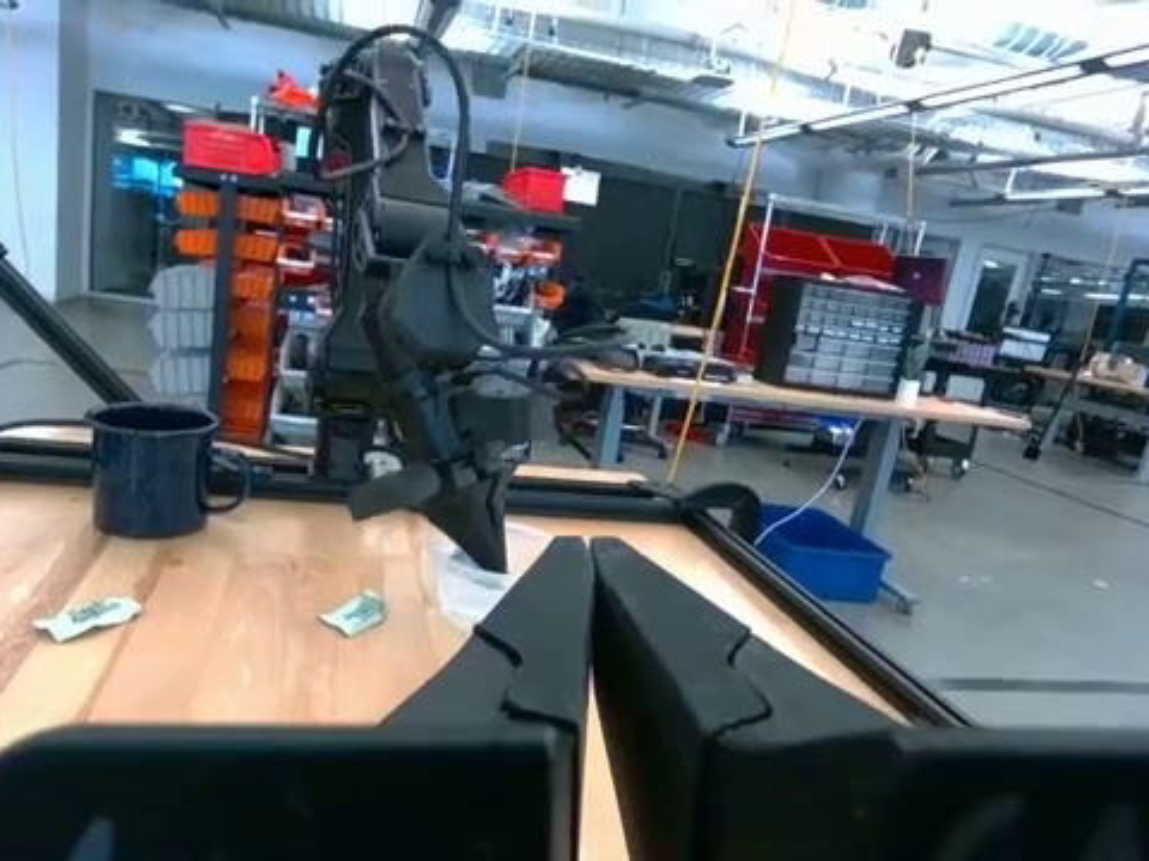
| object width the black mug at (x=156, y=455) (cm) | 13 |
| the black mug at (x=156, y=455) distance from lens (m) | 0.59 |
